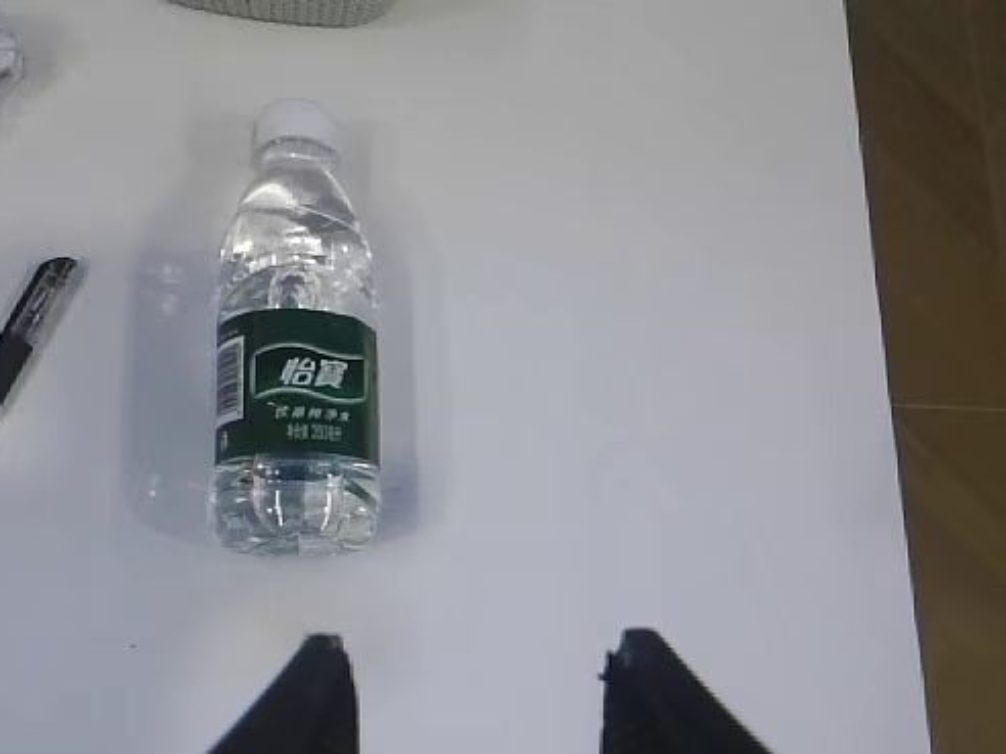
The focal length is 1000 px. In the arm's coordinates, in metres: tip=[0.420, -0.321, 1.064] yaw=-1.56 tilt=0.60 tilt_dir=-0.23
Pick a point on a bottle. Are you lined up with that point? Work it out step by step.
Bottle: pixel (295, 377)
Going straight down, the gripper lands at: (350, 623)
Error right in the image ≈ -0.023 m
Error up in the image ≈ 0.087 m
Image right, in the arm's axes = (cos(yaw), sin(yaw)) = (cos(-1.56), sin(-1.56)) = (0.011, -1.000)
Image up, in the arm's axes = (-sin(yaw), cos(yaw)) = (1.000, 0.011)
Move = error right · image right + error up · image up = -0.023 · (0.011, -1.000) + 0.087 · (1.000, 0.011) = (0.087, 0.024) m
Goal = tip + move = (0.420, -0.321) + (0.087, 0.024) = (0.507, -0.297) m
Distance to move = √(0.087² + 0.024²) = 0.090 m
Lined up (within 0.02 m)? 0.090 ≥ 0.02, so no
